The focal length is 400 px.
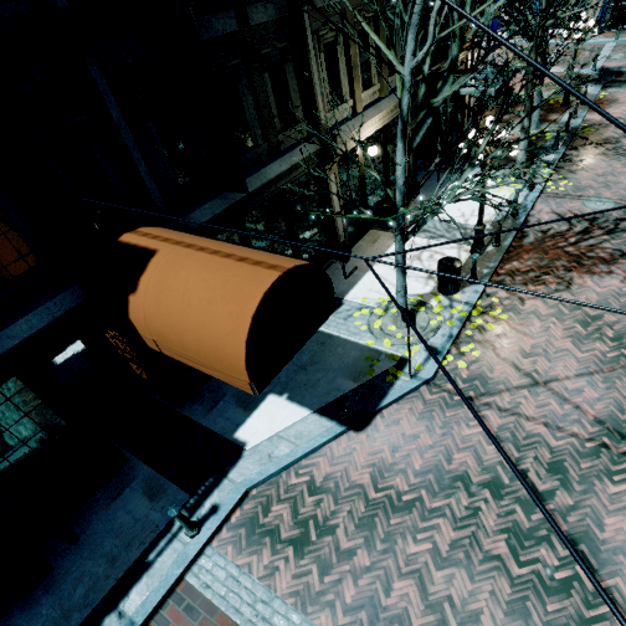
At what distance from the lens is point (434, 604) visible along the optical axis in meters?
5.45

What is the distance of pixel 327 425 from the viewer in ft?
26.7

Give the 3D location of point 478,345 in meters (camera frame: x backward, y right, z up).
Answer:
(-9.13, 3.96, -0.81)

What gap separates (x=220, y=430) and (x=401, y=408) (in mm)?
3940

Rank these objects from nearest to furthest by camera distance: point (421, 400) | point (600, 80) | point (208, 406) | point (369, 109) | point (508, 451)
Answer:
point (508, 451), point (421, 400), point (208, 406), point (369, 109), point (600, 80)

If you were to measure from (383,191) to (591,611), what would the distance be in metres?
12.6

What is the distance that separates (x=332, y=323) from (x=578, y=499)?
21.6 ft

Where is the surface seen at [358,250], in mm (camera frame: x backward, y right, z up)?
(-13194, 1529, 2008)

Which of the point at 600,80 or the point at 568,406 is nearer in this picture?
the point at 568,406

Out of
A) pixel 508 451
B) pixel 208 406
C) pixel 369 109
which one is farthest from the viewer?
pixel 369 109

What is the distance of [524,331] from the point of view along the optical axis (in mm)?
9191

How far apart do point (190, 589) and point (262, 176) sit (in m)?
8.25

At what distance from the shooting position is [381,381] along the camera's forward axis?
872 centimetres

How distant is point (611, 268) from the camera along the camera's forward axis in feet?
33.6

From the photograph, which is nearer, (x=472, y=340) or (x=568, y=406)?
(x=568, y=406)

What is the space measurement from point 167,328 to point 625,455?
792 cm

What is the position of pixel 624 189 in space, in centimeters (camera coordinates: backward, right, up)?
(-1321, 1074, 422)

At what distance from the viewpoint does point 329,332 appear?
10361 millimetres

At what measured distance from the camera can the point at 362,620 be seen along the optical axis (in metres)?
5.51

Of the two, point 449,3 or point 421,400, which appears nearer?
point 449,3

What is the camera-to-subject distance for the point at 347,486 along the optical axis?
7.16 m

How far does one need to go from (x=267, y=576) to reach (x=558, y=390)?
6.59 m

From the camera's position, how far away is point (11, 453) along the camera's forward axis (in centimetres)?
678
